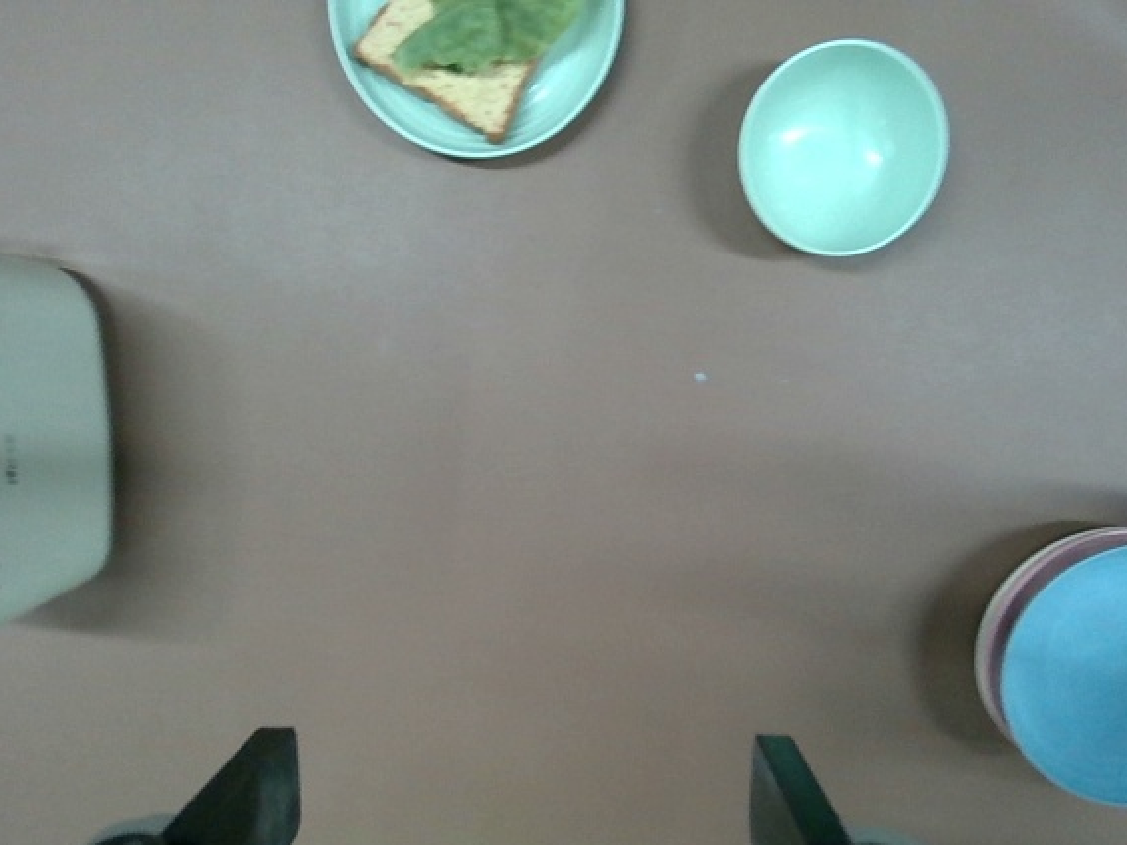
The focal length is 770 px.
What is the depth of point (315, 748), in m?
0.65
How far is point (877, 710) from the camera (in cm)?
63.4
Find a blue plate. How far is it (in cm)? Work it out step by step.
Position in the image: (1116, 675)
Opposite edges: (1102, 551), (1102, 802)
Apparent size = 802 - 551 = 251 px
Real size ≈ 19.2 cm
Depth = focal length · real size / apparent size = 770 · 19.2 / 251 = 58.9 cm
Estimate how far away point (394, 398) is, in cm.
59.1
